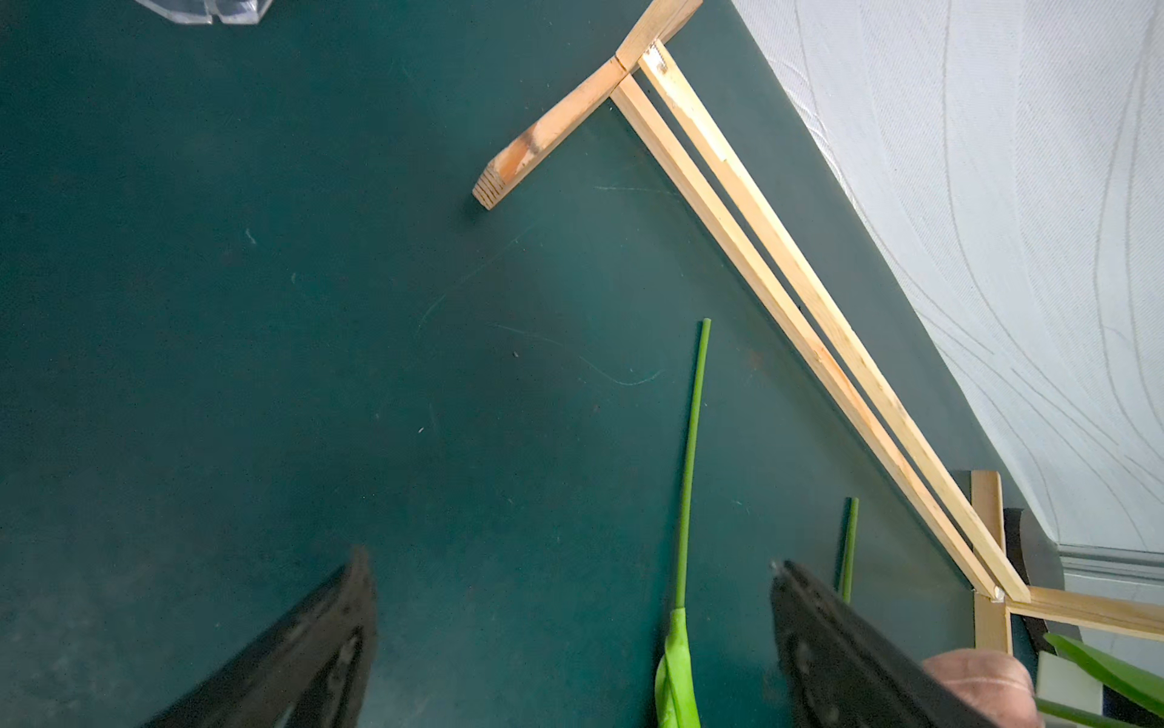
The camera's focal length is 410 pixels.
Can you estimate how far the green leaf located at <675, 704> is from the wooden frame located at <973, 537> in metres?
0.359
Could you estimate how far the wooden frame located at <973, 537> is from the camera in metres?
0.362
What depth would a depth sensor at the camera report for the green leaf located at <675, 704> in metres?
0.182
